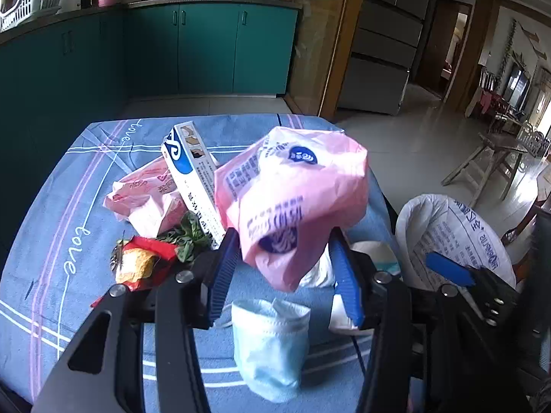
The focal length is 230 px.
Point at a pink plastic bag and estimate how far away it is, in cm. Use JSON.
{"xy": [292, 200], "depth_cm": 10.1}
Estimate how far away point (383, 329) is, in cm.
5.0
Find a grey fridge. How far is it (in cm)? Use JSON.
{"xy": [391, 44], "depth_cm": 154.2}
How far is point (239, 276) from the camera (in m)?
0.210
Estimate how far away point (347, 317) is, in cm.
15.9
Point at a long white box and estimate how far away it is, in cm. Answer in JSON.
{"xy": [194, 181], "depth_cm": 21.4}
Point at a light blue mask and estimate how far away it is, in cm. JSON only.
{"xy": [270, 345], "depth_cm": 12.5}
